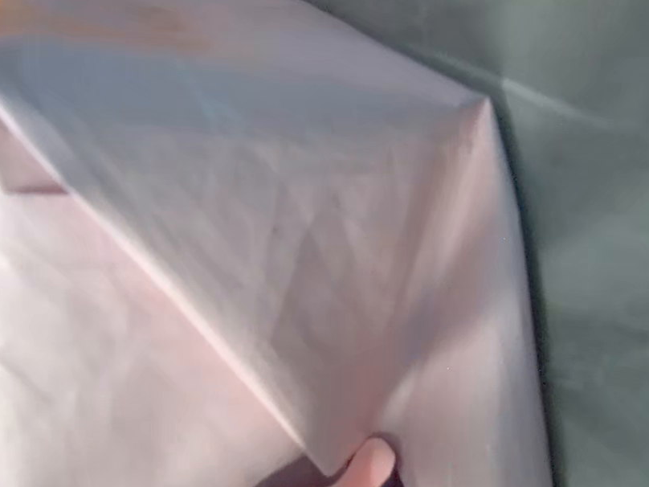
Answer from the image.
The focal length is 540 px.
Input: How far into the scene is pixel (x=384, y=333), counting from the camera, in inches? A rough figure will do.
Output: 4 in.
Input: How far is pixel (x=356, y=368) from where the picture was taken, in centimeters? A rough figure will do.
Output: 9 cm.
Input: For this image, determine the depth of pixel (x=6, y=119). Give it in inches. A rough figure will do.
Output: 3 in.
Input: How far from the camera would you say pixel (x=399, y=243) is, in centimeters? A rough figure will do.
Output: 9 cm.
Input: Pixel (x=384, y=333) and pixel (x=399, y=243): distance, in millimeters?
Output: 15 mm.
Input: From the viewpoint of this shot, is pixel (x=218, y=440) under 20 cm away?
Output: Yes.
